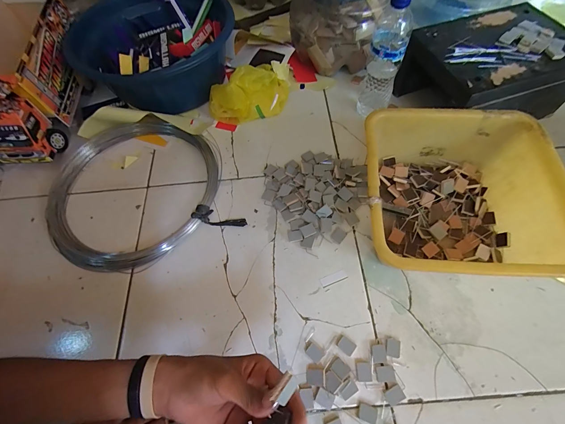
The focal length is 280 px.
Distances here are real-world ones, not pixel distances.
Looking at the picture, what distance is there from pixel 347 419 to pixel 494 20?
74.8 centimetres

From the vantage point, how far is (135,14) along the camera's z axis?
2.297ft

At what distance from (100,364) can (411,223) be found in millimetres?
477

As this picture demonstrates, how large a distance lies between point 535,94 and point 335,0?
16.06 inches

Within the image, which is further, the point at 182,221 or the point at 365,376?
the point at 182,221

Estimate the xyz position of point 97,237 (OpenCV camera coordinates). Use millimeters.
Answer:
(-347, 48, 516)

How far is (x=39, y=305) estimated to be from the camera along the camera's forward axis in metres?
0.466

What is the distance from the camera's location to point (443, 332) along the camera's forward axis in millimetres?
411

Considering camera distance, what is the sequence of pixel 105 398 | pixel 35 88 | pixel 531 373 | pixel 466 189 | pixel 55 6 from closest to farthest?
pixel 105 398 → pixel 531 373 → pixel 466 189 → pixel 35 88 → pixel 55 6

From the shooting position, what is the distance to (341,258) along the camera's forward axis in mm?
473

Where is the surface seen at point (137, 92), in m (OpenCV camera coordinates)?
(-0.334, -0.276, 0.636)

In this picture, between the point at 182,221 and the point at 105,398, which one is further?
the point at 182,221

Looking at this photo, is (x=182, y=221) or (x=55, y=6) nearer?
(x=182, y=221)

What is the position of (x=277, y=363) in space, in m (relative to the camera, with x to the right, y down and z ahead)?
(-0.007, 0.227, 0.413)

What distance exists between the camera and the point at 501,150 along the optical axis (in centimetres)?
46.8

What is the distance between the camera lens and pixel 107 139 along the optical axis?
61.8 cm

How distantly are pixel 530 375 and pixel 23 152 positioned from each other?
3.067 ft

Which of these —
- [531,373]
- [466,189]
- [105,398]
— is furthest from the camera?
[466,189]

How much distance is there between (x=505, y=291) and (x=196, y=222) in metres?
0.526

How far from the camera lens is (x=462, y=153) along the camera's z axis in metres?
0.498

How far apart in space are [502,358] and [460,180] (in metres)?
0.278

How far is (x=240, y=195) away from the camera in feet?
1.790

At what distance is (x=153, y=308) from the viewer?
18.26 inches
